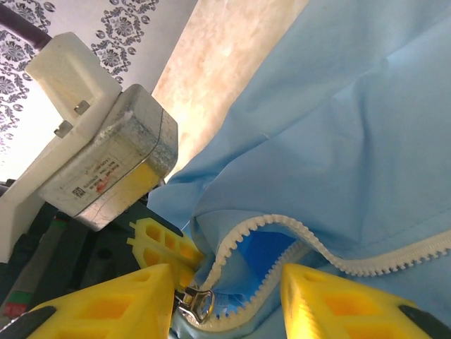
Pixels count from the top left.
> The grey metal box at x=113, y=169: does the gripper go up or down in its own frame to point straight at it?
up
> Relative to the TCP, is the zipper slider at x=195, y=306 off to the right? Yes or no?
no
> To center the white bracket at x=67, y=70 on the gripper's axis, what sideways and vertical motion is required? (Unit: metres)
left 0.058 metres; up 0.062 metres
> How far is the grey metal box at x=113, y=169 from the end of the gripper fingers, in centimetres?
5.2 centimetres
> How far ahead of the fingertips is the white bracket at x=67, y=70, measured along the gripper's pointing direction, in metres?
0.037 metres
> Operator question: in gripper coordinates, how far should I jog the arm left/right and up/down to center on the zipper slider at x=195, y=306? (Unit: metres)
left 0.013 metres; down 0.024 metres
